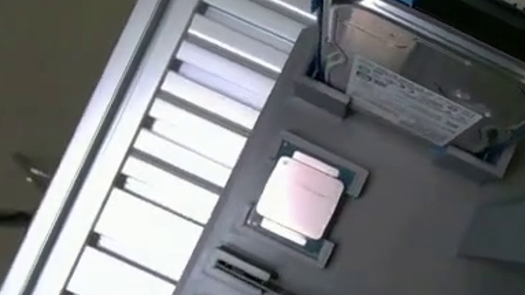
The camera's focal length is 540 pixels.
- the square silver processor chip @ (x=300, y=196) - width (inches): 1.7
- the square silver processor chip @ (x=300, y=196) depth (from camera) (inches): 12.4
